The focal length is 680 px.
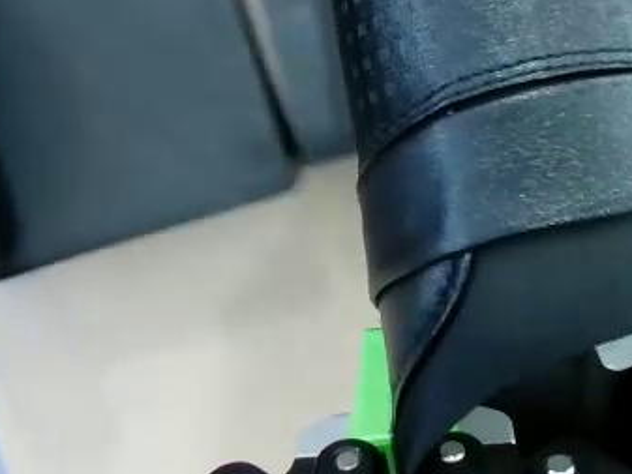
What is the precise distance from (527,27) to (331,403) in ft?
1.067

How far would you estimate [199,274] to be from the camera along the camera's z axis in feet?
1.291

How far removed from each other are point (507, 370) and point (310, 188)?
0.982 feet

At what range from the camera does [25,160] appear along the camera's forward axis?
0.327 metres

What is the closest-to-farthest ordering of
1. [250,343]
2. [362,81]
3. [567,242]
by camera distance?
[567,242], [362,81], [250,343]

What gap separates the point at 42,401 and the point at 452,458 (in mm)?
365

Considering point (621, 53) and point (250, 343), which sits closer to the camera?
point (621, 53)

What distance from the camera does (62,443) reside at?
1.324 feet

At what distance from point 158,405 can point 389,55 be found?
0.340 m

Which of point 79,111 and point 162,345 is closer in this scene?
point 79,111

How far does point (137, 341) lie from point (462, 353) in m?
0.331

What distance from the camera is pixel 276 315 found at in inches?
15.38

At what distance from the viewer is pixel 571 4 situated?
90 millimetres

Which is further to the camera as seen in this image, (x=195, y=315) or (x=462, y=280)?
(x=195, y=315)

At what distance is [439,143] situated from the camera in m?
0.096

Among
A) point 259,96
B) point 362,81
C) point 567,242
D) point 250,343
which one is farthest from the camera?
point 250,343

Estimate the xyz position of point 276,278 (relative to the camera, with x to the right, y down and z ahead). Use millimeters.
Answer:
(-23, 24, 390)

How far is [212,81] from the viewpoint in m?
0.314

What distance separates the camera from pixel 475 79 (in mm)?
94

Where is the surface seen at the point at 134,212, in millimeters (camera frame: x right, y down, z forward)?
(-91, -11, 331)

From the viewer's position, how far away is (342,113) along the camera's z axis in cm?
32.1

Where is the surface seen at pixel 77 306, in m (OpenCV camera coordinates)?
(-0.146, 0.044, 0.400)

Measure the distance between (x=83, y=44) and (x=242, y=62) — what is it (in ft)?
0.266
